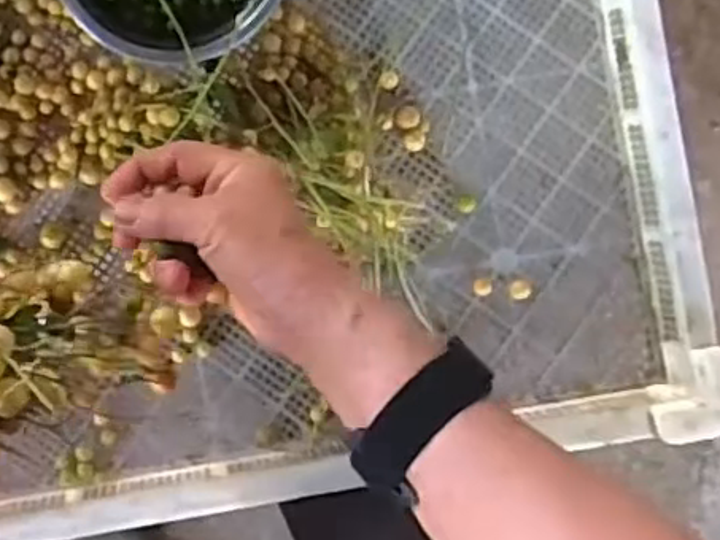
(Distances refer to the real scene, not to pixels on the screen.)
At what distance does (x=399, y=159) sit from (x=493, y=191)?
8.0cm

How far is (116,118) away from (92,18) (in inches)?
3.23

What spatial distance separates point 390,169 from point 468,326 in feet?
0.475

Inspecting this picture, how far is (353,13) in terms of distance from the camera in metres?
0.749

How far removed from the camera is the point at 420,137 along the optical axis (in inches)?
30.15

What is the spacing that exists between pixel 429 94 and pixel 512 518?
1.565ft

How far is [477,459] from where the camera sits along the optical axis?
36.2cm

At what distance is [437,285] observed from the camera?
786 millimetres

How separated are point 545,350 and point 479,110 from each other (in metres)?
0.205

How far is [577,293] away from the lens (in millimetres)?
807

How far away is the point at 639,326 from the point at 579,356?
5.3 centimetres

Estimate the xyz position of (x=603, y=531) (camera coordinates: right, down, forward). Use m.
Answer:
(0.075, 0.083, 0.332)

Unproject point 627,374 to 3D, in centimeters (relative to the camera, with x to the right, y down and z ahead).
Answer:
(20.8, 8.0, 82.2)

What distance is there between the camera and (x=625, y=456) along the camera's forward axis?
3.966 feet

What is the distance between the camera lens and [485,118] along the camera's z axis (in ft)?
2.548

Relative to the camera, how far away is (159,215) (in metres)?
0.412

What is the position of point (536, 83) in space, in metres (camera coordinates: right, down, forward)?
(0.138, -0.153, 0.778)

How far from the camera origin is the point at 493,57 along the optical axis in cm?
77.3
